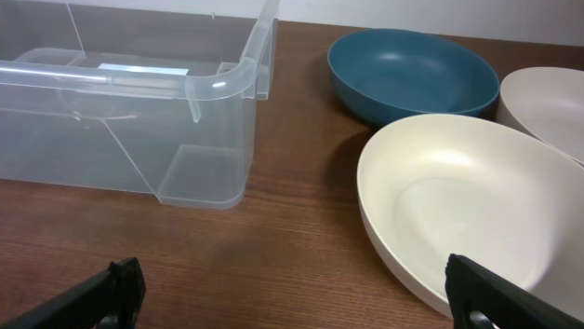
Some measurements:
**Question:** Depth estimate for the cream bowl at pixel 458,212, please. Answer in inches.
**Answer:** Approx. 10.9 inches

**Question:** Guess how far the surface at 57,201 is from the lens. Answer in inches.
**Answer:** Approx. 10.4 inches

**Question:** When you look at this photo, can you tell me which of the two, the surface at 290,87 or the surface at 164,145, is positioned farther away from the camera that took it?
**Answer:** The surface at 290,87

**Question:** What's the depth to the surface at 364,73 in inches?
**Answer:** Approx. 16.7 inches

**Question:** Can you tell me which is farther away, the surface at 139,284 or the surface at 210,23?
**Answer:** The surface at 210,23

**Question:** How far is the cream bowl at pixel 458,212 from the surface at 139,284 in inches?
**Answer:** Approx. 10.7 inches

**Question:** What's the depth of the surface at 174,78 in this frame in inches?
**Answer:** Approx. 6.3 inches

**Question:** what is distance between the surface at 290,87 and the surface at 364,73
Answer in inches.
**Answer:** Approx. 4.2 inches

